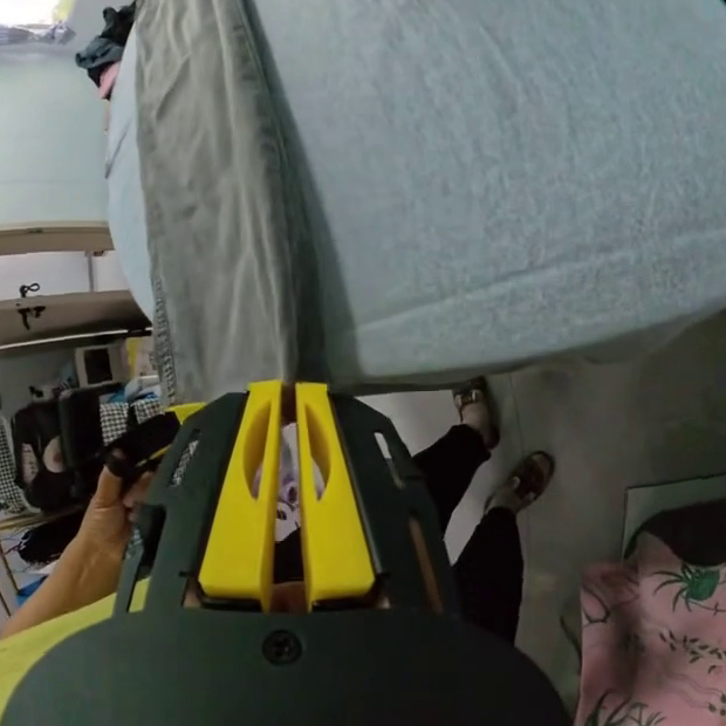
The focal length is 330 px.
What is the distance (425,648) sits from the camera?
43 mm

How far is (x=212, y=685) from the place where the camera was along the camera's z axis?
0.100 feet

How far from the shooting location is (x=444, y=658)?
41 mm

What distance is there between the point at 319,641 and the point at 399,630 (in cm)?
1.4

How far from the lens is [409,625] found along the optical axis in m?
0.046

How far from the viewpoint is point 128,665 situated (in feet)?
0.094

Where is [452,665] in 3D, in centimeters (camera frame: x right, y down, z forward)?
(1.9, 5.0, 4.1)

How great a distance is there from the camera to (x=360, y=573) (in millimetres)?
59

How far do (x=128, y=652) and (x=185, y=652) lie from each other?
0.011 m

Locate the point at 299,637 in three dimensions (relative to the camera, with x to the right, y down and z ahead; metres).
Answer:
(-0.008, 0.045, 0.041)

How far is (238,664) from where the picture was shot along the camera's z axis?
3.5 centimetres

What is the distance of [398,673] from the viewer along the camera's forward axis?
0.126 ft

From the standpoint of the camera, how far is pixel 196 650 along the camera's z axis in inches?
1.36

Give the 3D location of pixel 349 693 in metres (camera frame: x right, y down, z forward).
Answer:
(0.001, 0.050, 0.034)
